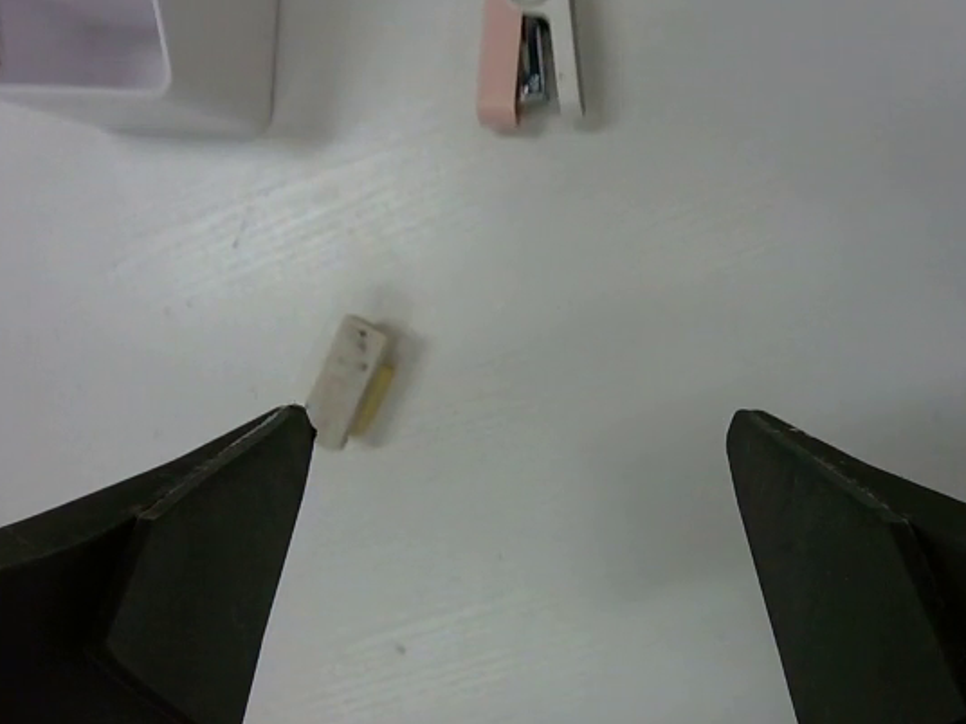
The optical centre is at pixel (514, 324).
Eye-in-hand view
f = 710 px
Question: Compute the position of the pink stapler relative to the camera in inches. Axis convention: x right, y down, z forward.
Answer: 0.2, -4.4, 10.8

